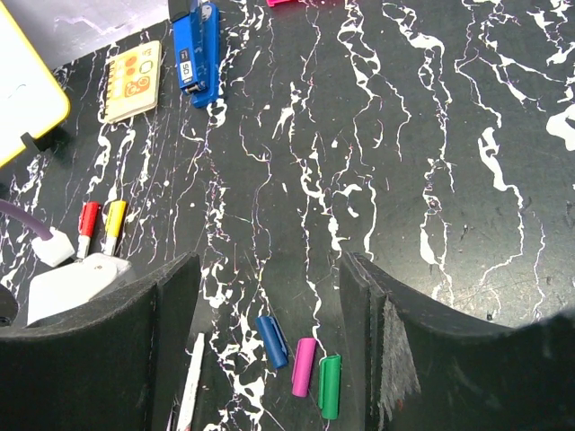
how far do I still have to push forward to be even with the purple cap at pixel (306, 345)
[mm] 13
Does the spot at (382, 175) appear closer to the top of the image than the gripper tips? yes
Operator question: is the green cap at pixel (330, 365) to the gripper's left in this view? no
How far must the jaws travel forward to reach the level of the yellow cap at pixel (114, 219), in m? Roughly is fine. 0.17
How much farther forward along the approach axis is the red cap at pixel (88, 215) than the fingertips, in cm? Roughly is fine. 18
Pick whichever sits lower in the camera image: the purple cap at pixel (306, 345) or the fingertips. the purple cap at pixel (306, 345)
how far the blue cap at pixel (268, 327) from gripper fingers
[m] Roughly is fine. 0.15
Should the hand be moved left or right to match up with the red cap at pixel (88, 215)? left
